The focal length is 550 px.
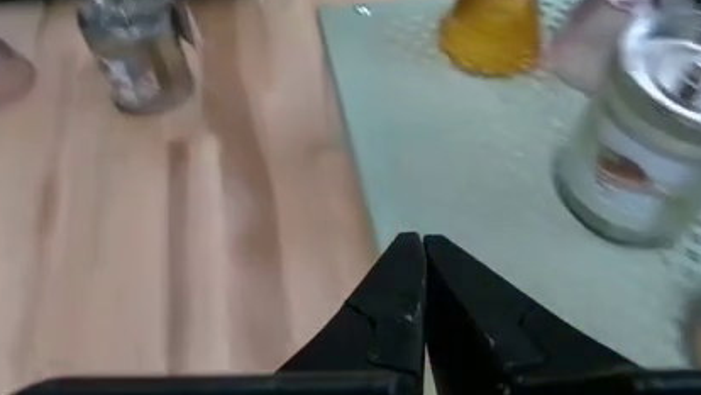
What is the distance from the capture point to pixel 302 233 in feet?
1.46

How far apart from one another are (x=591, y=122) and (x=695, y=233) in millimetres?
90

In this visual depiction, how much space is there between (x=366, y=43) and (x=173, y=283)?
228mm

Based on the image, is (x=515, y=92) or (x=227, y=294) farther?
(x=227, y=294)

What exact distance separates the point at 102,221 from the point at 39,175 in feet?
0.26

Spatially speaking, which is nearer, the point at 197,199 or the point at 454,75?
the point at 454,75

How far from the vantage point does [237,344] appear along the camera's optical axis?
0.40 metres

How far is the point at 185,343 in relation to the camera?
396 mm

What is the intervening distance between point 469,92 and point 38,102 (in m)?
0.41

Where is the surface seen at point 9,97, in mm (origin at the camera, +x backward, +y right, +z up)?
(-515, -315, 93)

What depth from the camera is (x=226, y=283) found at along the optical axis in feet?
1.38

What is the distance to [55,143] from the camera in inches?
19.31

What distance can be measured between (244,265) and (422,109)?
195 millimetres

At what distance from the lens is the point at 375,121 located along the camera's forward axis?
1.026 feet

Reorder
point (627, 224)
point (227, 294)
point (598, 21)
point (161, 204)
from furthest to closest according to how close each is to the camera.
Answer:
1. point (161, 204)
2. point (227, 294)
3. point (598, 21)
4. point (627, 224)

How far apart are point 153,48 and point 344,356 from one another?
0.45 m

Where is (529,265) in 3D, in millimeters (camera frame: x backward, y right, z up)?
(-265, 87, -33)

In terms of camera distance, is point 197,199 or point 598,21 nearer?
point 598,21

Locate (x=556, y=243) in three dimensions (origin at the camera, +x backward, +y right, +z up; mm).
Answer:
(-272, 103, -23)

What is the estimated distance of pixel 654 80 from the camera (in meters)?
0.21

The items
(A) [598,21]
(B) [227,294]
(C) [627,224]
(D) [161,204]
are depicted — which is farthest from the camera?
(D) [161,204]

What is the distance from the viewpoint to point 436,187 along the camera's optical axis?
28.9cm

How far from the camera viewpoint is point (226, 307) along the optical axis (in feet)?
1.35
